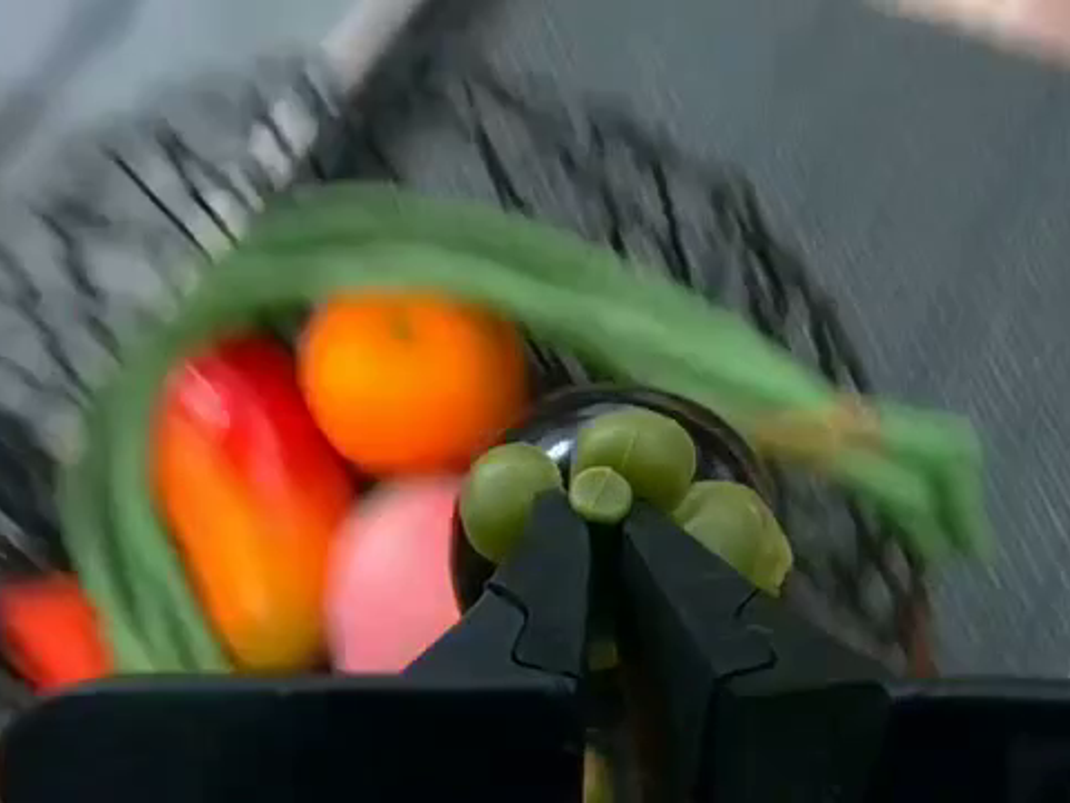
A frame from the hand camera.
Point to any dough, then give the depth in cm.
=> I can't find the dough in this picture.
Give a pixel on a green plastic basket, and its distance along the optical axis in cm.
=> I can't answer that: there isn't a green plastic basket in the photo.
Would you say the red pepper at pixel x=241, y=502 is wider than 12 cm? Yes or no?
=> no
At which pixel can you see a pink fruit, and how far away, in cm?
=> x=386, y=583, 21.7 cm
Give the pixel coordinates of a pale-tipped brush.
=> I can't see the pale-tipped brush here.
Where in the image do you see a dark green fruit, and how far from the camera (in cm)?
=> x=596, y=482, 10.3 cm
